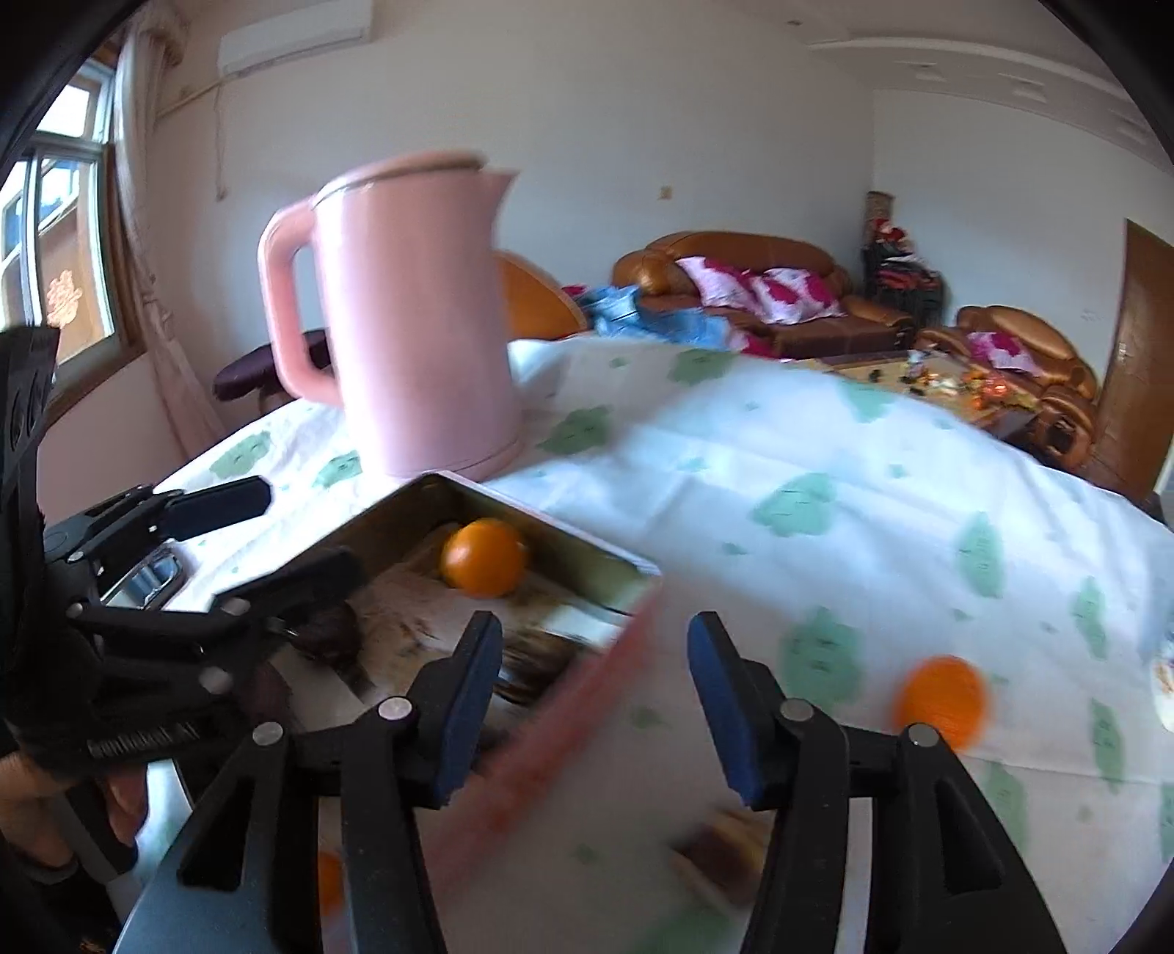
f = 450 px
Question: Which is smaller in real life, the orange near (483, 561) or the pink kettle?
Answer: the orange

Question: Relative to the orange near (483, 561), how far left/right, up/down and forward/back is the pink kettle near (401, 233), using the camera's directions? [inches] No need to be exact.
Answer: left: 2 inches, up: 7 inches, forward: 0 inches

